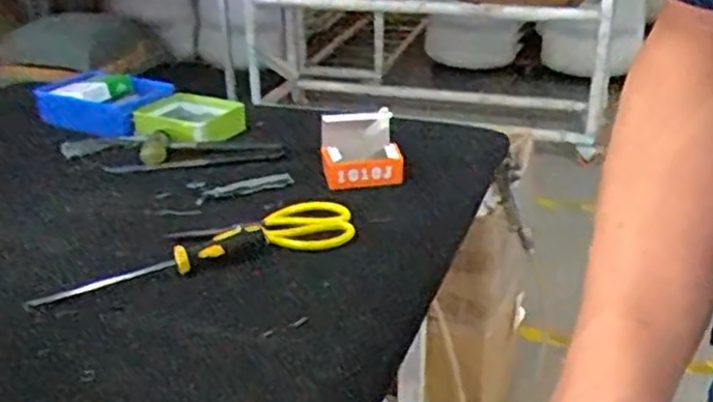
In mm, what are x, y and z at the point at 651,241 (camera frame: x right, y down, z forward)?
(138, 19, 351)

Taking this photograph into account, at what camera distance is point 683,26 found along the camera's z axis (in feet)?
1.289

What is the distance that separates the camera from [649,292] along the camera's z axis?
0.338m

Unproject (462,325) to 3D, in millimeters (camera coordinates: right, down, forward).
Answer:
(184, 217, 1296)

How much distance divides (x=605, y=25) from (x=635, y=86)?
91.62 inches

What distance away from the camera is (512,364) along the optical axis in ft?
5.007

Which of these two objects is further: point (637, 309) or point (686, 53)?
point (686, 53)

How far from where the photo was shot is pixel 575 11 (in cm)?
263.4

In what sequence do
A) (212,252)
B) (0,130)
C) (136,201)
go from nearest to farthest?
(212,252), (136,201), (0,130)

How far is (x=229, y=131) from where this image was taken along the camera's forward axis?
1.133m

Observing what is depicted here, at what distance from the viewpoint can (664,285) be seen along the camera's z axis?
0.340 meters

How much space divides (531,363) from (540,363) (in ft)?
0.090

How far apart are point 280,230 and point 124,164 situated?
325 mm

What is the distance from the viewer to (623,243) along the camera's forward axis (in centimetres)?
35.9

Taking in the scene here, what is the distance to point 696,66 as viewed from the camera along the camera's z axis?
37.8 centimetres

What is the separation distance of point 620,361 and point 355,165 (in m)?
0.677

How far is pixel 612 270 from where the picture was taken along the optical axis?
13.96 inches

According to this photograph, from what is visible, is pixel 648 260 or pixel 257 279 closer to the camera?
pixel 648 260

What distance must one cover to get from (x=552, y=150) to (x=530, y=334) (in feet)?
4.165

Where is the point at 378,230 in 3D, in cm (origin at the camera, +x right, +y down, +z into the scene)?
(2.7, 3.6, 91.2)

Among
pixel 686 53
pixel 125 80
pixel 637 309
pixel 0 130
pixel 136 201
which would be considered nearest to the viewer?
pixel 637 309

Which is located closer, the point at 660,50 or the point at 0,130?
the point at 660,50

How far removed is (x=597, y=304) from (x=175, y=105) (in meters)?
0.983
